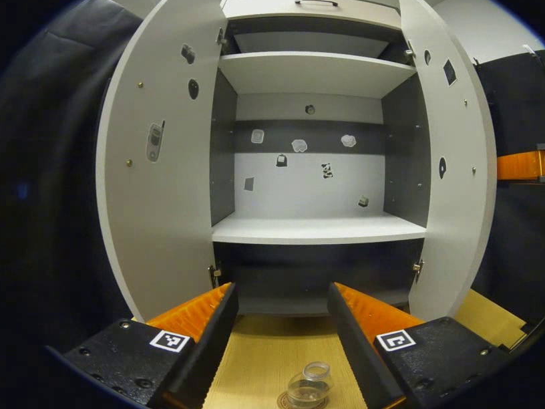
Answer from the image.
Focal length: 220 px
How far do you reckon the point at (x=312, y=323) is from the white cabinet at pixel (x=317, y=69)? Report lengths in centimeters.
77.7 cm.
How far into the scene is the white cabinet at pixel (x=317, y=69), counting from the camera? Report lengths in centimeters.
43.1 cm.
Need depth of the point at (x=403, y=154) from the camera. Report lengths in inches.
19.2 in.
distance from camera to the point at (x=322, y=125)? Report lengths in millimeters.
615 mm.
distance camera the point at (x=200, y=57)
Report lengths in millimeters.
275 mm.
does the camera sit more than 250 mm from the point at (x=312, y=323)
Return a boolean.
True
